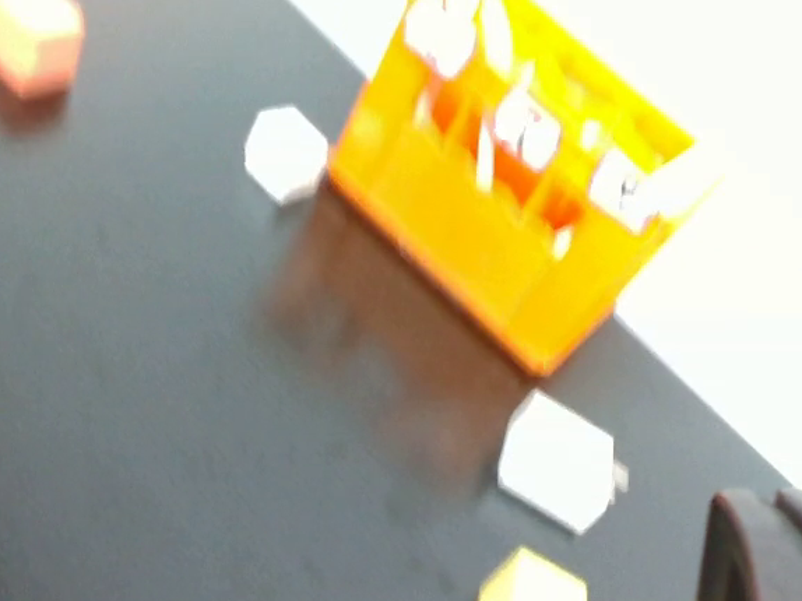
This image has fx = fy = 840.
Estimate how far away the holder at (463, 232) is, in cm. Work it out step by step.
Physical size ≈ 20.2 cm
Edge pixels: (381, 59), (635, 275)
Size in pixels = sqrt((635 - 381)^2 + (275 - 59)^2) = 333 px
Distance from the camera = focal length * physical size / size in pixels = 840 * 20.2 / 333 = 51.0 cm
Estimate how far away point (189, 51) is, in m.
0.585
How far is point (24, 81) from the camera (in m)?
0.474
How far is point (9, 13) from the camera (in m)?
0.455
